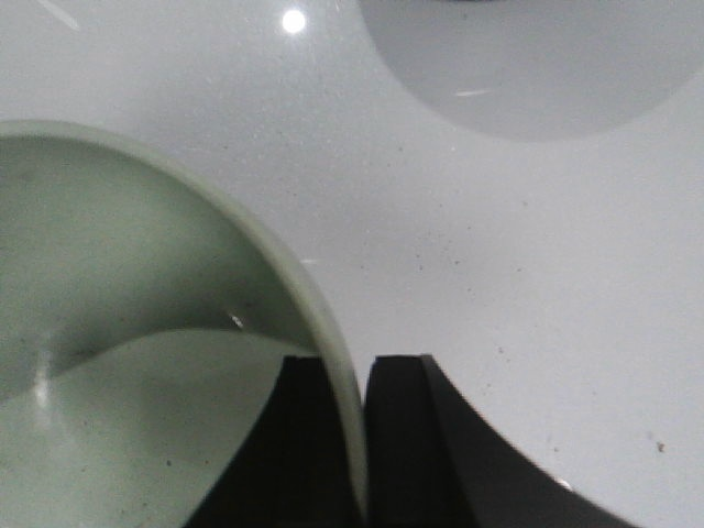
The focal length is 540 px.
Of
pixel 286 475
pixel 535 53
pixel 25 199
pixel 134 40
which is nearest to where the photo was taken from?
pixel 286 475

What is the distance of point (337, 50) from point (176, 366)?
18.0cm

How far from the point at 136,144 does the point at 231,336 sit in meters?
0.159

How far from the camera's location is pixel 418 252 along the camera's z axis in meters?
0.256

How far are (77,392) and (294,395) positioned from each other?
93 millimetres

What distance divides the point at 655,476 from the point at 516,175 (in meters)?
0.145

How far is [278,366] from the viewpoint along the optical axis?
0.510 feet

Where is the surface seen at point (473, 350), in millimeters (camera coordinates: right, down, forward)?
(57, 46, 249)

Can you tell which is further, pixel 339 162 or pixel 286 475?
pixel 339 162

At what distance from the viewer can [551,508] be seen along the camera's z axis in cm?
6.9

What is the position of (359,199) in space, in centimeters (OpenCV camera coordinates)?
(0.5, -2.5, 26.2)

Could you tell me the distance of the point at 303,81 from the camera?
0.271m

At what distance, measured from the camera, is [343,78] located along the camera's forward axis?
0.883 feet

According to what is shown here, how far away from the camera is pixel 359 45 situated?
270mm

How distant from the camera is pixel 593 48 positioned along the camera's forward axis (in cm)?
25.8

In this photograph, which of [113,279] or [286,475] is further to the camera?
[113,279]

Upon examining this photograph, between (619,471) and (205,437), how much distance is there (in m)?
0.184

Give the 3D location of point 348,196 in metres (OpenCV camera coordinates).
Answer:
(0.000, -0.027, 0.263)

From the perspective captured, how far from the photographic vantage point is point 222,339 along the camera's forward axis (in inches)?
6.26

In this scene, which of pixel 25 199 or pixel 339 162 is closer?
pixel 25 199

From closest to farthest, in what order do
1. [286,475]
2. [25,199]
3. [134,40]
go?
[286,475] < [25,199] < [134,40]

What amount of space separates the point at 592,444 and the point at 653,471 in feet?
0.090

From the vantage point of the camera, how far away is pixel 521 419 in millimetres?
244
